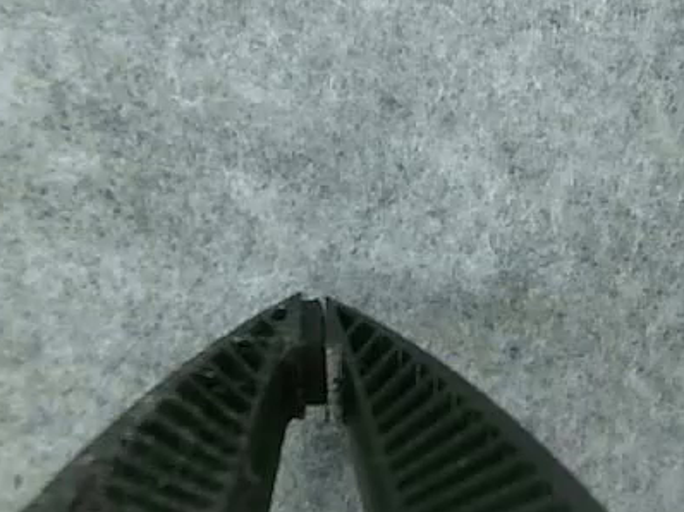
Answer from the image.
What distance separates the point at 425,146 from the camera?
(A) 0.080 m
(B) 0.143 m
B
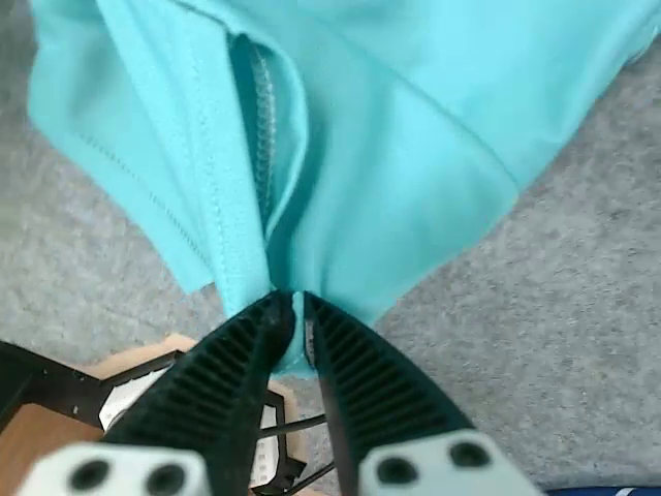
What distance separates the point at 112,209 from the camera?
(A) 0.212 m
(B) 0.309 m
A
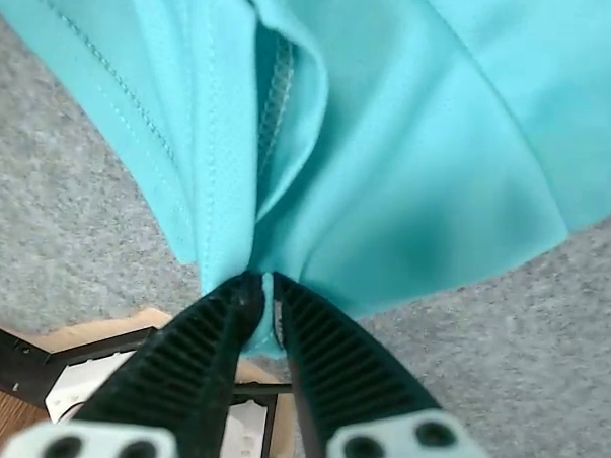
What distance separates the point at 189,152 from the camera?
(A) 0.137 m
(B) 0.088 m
A
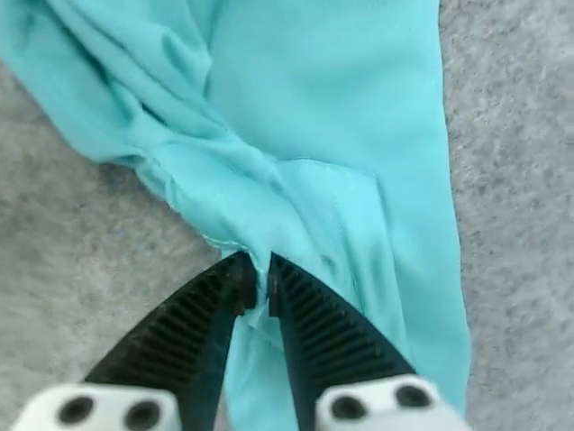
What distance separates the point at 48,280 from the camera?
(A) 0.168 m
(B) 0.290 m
A
